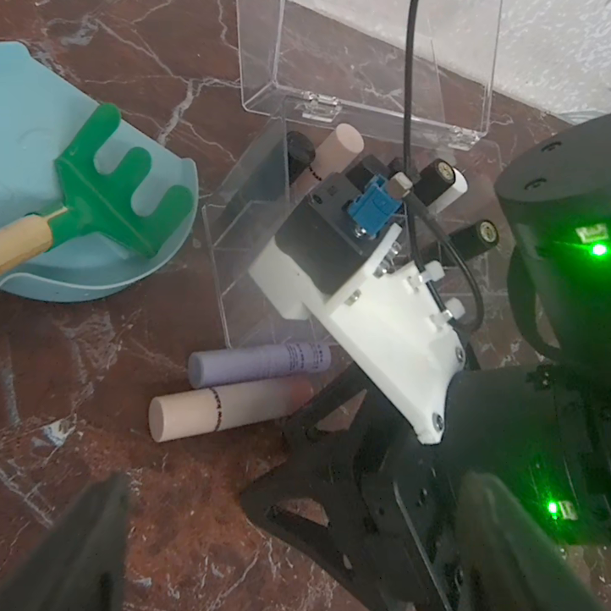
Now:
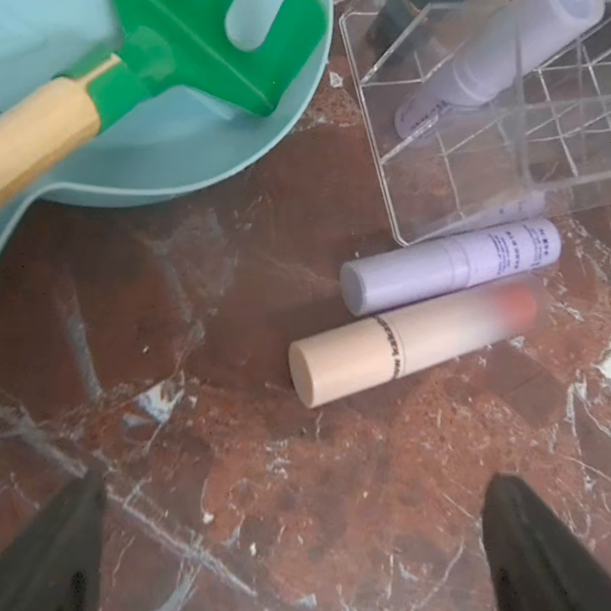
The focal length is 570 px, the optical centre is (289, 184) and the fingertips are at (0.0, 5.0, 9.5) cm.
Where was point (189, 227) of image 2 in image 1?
[90, 322]
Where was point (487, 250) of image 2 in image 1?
[284, 354]
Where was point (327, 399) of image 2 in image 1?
[172, 437]
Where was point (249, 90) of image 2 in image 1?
[140, 240]
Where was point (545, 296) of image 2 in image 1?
[318, 391]
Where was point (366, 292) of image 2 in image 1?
[203, 372]
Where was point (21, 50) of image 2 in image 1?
out of view
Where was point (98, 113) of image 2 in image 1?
[52, 237]
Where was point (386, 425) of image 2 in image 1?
[210, 467]
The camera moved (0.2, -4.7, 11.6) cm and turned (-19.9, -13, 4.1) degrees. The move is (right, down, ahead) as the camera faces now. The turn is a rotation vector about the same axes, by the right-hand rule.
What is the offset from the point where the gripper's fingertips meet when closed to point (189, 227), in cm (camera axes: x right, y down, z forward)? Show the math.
In image 1: (90, 322)
Lens distortion: small, but non-square pixels can throw off triangulation
Depth ≈ 18.2 cm
Right of the camera = (x - centre x) * depth / focal length = (189 - 289) * 18.2 / 570 = -3.2 cm
Down from the camera = (y - centre y) * depth / focal length = (227 - 184) * 18.2 / 570 = 1.4 cm
Offset = (right, down, depth) - fingertips = (-3.2, 1.4, 18.2) - (0.0, 5.0, 9.5) = (-3.2, -3.6, 8.7) cm
Between the fingers? no
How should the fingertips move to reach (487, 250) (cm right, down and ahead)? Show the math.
In image 1: (284, 354)
Lens distortion: small, but non-square pixels can throw off triangulation
Depth ≈ 19.3 cm
Right of the camera = (x - centre x) * depth / focal length = (487 - 289) * 19.3 / 570 = 6.7 cm
Down from the camera = (y - centre y) * depth / focal length = (250 - 184) * 19.3 / 570 = 2.2 cm
Offset = (right, down, depth) - fingertips = (6.7, 2.2, 19.3) - (0.0, 5.0, 9.5) = (6.7, -2.8, 9.8) cm
Between the fingers? no
